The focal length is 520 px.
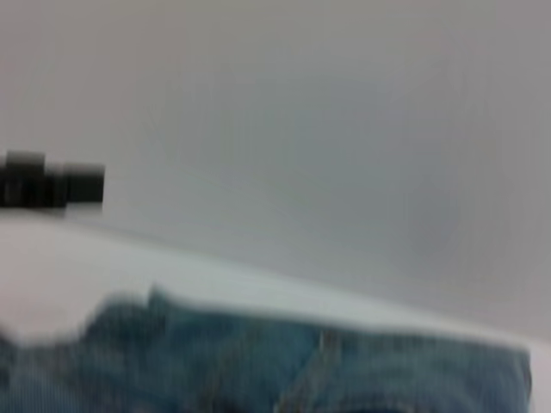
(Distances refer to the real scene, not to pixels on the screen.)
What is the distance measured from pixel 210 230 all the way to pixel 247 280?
77 millimetres

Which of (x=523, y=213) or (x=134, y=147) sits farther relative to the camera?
(x=134, y=147)

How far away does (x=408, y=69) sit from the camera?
0.327 m

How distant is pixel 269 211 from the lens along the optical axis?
0.422 m

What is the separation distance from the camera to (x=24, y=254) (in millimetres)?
450

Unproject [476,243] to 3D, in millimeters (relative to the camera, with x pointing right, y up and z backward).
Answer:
(127, -24, -341)

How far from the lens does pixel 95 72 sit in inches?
18.90

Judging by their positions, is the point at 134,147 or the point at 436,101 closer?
the point at 436,101

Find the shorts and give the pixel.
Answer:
[284, 360]

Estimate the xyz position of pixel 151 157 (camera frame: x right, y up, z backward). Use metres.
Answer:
(-0.117, 0.045, -0.474)

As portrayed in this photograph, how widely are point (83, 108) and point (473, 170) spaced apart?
360 mm

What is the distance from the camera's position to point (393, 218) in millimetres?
364

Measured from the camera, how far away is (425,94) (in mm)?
325

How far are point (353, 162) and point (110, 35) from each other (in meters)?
0.251

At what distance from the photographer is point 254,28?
1.280 feet

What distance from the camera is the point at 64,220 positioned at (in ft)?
1.713

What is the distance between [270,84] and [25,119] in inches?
11.68

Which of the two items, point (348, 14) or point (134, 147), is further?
point (134, 147)
